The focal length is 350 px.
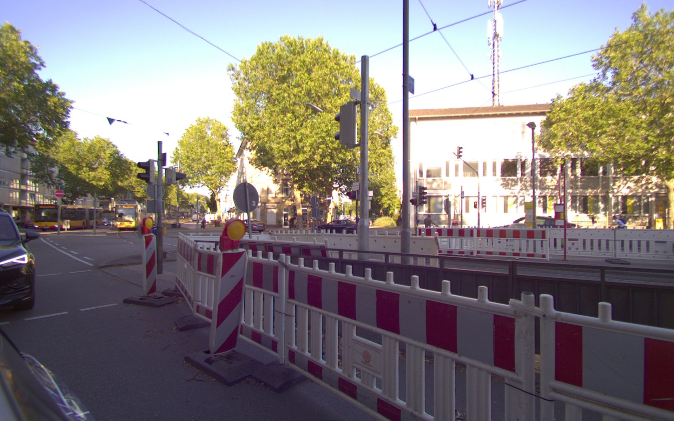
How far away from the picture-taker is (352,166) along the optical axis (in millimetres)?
44896

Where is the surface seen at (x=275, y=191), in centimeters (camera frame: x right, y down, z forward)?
(-853, -273, 5335)

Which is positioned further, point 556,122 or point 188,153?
point 188,153

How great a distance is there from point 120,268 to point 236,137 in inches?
1162

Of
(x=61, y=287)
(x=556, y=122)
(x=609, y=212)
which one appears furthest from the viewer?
(x=609, y=212)

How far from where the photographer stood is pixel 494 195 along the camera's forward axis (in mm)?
36592

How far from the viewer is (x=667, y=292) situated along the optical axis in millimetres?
6810

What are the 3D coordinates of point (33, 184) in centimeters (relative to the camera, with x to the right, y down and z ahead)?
(-5044, -409, 5916)

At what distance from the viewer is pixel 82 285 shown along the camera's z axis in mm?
7612

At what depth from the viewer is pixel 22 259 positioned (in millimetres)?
5551

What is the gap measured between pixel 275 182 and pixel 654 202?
44.4 m

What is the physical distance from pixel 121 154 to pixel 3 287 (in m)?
77.5

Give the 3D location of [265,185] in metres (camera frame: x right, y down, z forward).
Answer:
(-10.18, -3.55, 53.51)

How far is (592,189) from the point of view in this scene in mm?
34759

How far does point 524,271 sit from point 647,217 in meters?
34.3

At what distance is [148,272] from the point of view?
29.9 ft

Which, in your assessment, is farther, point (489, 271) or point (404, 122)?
point (489, 271)

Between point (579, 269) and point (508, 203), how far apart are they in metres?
29.5

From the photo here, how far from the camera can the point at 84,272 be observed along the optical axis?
9273 millimetres

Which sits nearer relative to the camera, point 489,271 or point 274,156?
point 489,271

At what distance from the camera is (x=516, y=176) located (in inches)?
1422

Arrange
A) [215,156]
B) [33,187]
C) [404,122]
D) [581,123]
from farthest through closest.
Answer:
[33,187]
[215,156]
[581,123]
[404,122]

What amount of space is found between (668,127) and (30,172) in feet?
297
